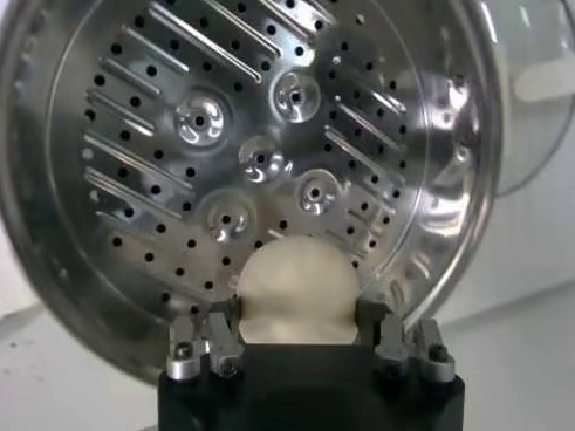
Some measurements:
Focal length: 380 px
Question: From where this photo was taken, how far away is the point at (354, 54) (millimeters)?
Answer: Roughly 290 millimeters.

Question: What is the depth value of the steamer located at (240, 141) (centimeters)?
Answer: 27.4 centimeters.

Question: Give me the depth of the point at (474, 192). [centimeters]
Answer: Around 27.3 centimeters.

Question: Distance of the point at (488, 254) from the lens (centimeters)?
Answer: Looks like 56.6 centimeters.

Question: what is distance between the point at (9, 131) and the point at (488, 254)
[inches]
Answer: Best guess: 23.0 inches.

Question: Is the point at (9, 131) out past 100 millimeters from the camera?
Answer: Yes.

